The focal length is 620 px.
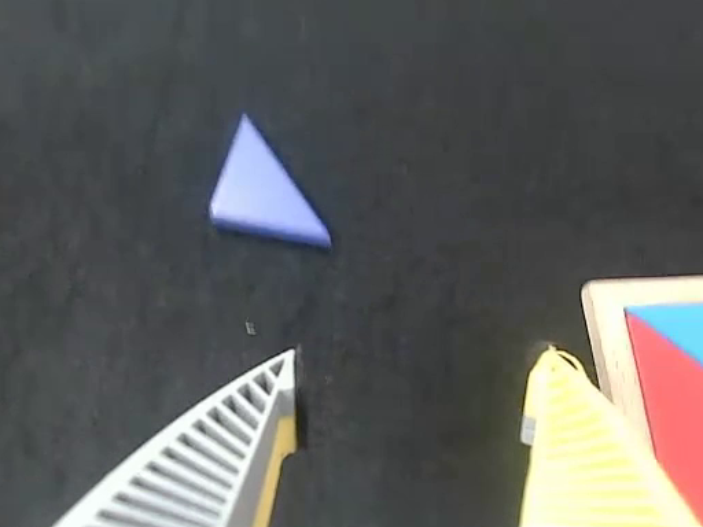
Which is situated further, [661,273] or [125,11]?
[125,11]

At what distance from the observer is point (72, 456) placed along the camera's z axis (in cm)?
20.4

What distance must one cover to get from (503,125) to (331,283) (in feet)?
0.31

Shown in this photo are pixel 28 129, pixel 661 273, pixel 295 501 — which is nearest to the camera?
pixel 295 501

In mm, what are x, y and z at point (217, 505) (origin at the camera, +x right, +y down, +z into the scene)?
(-19, 34, 87)

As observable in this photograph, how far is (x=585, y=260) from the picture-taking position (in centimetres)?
22.3

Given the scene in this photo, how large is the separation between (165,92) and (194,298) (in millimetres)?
96

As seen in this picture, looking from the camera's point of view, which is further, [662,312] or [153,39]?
[153,39]

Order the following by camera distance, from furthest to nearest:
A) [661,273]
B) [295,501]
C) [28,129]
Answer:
[28,129] → [661,273] → [295,501]

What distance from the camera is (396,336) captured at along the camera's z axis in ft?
0.71

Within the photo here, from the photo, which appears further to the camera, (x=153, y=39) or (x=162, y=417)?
(x=153, y=39)

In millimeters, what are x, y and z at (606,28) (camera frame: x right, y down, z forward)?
(108, -100, 264)

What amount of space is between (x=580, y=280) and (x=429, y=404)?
7.0cm

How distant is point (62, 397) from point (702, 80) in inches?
10.65

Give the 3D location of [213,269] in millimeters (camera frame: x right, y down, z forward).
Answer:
(-51, 2, 228)

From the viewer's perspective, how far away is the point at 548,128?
246mm

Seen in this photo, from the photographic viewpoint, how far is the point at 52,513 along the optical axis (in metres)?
0.20

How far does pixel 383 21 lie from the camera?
27.2 centimetres

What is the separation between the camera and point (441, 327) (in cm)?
21.6

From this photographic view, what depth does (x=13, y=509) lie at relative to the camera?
0.20m

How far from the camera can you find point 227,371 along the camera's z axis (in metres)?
0.21

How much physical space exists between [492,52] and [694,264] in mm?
116

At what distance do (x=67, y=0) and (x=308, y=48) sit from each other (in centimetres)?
11.7
